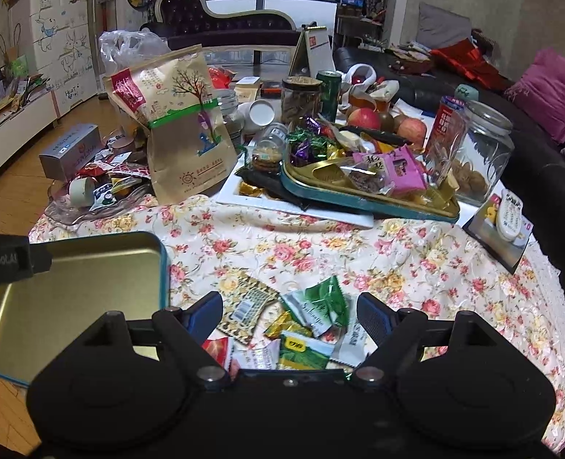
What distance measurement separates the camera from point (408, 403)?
0.140 feet

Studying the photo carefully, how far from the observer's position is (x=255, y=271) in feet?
1.065

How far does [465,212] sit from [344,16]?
197.4cm

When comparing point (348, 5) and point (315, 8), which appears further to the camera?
point (315, 8)

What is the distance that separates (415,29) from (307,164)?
175.0 centimetres

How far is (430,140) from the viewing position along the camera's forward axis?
538 millimetres

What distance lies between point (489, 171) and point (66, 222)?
0.735 metres

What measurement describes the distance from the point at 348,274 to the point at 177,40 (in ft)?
8.004

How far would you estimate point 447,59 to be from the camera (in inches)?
43.03

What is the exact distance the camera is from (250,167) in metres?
0.421

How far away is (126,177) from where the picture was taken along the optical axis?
1.210 feet

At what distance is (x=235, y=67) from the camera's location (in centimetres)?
232.4

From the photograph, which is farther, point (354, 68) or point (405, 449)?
point (354, 68)

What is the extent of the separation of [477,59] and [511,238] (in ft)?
5.155

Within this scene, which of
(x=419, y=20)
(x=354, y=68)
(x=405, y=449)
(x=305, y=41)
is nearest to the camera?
(x=405, y=449)

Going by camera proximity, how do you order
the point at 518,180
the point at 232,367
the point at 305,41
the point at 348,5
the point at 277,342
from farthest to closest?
1. the point at 348,5
2. the point at 518,180
3. the point at 305,41
4. the point at 277,342
5. the point at 232,367

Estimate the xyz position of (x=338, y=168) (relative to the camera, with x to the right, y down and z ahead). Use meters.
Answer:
(0.082, -0.089, 0.384)

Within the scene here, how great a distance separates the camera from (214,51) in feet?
6.017

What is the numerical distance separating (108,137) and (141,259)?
1.262ft

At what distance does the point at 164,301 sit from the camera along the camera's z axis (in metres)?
0.262

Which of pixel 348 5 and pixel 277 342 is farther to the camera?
pixel 348 5

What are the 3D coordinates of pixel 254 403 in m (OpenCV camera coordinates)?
(-0.006, 0.036, 0.048)

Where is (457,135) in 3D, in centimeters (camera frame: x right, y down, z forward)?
(32.7, -17.7, 41.0)
